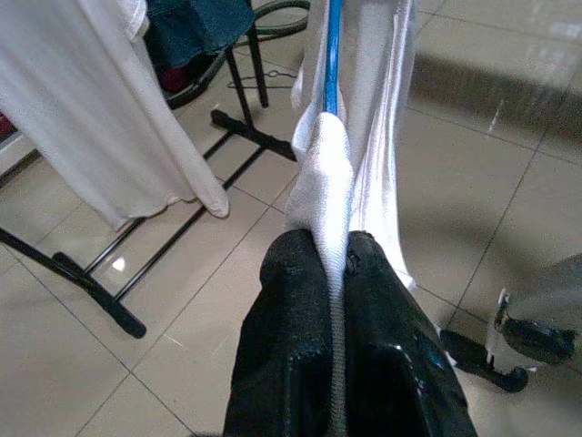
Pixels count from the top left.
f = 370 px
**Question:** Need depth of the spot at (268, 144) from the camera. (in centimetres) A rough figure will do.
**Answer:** roughly 116 cm

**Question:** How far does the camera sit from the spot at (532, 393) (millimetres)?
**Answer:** roughly 737 mm

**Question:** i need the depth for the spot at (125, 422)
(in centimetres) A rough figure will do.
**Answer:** roughly 82 cm

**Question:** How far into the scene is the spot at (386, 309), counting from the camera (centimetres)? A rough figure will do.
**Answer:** roughly 6 cm

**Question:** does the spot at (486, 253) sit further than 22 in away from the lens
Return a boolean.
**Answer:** true

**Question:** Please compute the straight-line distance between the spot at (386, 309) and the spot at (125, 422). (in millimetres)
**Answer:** roughly 963 mm

